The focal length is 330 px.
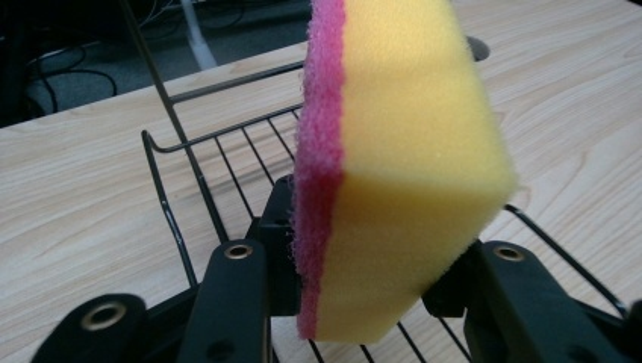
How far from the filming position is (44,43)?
142.0 cm

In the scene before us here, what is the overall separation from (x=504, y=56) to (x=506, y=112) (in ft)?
0.28

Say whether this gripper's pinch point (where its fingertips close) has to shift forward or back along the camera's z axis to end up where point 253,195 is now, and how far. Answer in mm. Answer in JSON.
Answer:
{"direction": "forward", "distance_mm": 104}

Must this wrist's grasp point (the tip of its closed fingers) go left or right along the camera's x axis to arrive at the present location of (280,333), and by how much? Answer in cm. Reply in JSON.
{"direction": "left", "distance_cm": 3.0}

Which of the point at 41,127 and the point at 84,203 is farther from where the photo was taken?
the point at 41,127

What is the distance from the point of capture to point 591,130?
0.851ft

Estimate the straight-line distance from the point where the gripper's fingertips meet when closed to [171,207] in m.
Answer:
0.14

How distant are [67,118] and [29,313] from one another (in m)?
0.16

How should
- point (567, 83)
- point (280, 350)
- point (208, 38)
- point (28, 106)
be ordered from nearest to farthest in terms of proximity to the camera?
point (280, 350) < point (567, 83) < point (28, 106) < point (208, 38)

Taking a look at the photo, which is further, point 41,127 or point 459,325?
point 41,127

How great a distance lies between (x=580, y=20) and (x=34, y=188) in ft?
1.77

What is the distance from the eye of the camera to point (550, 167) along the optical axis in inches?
9.29

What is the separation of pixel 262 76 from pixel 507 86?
0.741 feet

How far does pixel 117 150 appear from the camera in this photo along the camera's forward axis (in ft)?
0.79

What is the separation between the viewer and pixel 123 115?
0.860 ft

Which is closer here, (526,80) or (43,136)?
(43,136)

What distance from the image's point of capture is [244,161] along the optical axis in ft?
0.78

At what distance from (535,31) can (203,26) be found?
1.55m

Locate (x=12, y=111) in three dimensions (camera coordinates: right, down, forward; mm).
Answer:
(-1052, -242, 1114)

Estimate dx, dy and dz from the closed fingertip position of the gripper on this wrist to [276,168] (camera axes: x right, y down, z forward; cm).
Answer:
(-4.1, -1.7, 11.9)

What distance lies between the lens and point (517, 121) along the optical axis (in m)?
0.27

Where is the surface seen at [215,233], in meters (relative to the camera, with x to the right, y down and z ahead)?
(-0.064, 0.032, 0.200)

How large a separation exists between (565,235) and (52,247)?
1.025 ft

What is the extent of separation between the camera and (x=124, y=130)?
0.25 m

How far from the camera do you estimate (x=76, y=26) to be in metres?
1.30

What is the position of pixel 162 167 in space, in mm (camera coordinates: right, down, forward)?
(-112, -10, 231)

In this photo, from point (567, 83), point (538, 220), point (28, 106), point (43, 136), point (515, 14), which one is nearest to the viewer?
point (538, 220)
